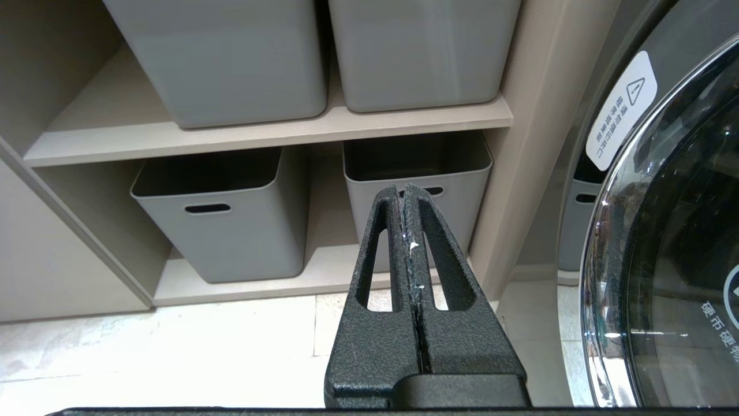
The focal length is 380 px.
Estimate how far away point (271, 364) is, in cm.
75.0
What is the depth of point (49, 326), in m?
0.831
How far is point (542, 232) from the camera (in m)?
0.482
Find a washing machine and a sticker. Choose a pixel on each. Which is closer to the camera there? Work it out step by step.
Washing machine: at (648, 255), depth ≈ 33.8 cm
Sticker: at (632, 94), depth ≈ 29.8 cm
Comparison: 29.8 < 33.8
Closer: sticker
